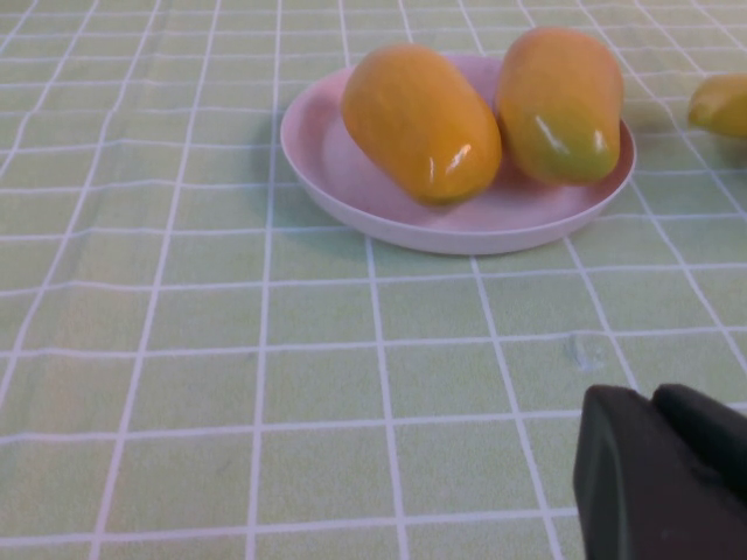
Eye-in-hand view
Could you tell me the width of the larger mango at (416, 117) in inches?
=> Approximately 2.5 inches
